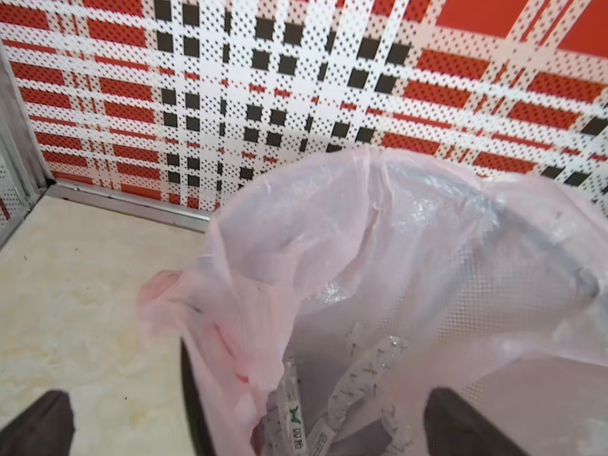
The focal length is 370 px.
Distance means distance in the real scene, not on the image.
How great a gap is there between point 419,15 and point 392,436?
36.4 cm

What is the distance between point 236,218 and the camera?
8.03 inches

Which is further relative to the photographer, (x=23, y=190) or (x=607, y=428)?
(x=23, y=190)

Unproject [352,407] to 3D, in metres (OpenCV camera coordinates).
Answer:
(0.042, 0.158, 0.376)

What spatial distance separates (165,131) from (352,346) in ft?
1.11

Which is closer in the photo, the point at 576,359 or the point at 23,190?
the point at 576,359

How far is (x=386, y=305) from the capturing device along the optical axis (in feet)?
1.09

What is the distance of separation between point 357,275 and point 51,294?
367mm

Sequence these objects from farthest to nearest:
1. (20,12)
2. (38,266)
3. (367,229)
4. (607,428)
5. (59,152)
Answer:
(59,152)
(38,266)
(20,12)
(367,229)
(607,428)

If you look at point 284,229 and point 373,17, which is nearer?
point 284,229

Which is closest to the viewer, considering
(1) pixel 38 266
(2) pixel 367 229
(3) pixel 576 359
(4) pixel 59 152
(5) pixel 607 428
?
(5) pixel 607 428

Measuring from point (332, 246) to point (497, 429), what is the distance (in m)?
0.19

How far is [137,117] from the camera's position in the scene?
457 mm

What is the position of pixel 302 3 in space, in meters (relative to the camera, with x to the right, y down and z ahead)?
(-0.002, -0.206, 0.352)

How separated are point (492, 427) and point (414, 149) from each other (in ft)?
1.38

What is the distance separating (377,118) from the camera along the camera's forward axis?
0.45 metres

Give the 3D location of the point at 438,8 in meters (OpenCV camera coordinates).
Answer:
(0.122, -0.192, 0.356)

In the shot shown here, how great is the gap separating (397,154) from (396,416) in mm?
225

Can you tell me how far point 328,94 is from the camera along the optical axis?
0.42 metres

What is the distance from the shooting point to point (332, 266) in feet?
0.94

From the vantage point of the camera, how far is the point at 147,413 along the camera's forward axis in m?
0.37

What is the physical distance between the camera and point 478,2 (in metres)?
0.35

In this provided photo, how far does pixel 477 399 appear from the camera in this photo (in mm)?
288
